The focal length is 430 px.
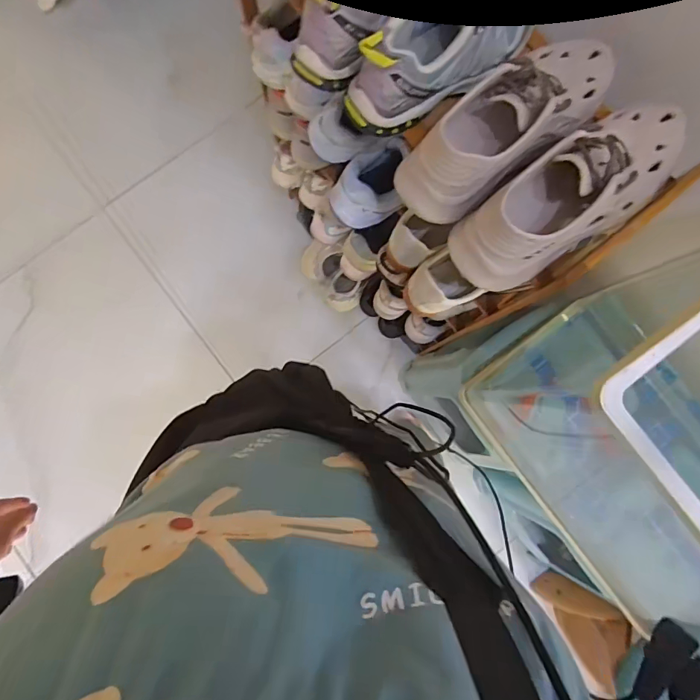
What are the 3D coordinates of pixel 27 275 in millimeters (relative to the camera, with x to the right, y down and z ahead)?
(-1030, -236, 1362)

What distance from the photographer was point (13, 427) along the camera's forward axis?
53.29 inches

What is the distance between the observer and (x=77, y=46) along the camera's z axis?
1587 millimetres

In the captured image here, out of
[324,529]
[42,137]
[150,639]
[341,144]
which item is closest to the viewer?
[150,639]

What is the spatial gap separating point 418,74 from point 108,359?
1.35m

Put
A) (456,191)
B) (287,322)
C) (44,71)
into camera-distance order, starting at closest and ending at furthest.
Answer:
(456,191) → (287,322) → (44,71)

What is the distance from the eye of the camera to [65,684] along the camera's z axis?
0.17 meters

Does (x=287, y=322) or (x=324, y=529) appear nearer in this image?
(x=324, y=529)

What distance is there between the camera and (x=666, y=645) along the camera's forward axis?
375 mm

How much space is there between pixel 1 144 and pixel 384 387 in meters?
1.90

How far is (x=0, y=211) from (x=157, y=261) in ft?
3.55

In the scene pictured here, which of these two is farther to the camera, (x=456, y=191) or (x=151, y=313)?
(x=151, y=313)

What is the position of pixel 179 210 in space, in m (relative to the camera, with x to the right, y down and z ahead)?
(-0.598, -0.490, 1.499)

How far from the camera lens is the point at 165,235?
147.0cm

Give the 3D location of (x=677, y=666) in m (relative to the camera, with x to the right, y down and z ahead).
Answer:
(0.279, 0.270, 0.364)

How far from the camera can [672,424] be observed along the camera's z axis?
0.82 m

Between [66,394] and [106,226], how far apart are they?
0.56 m

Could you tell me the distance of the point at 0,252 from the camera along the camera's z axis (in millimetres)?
1943

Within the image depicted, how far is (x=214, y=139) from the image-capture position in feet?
5.18

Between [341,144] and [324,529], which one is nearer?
[324,529]

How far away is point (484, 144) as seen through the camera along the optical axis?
1.787 ft

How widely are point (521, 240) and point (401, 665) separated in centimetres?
37.9

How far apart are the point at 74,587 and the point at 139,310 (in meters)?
1.41
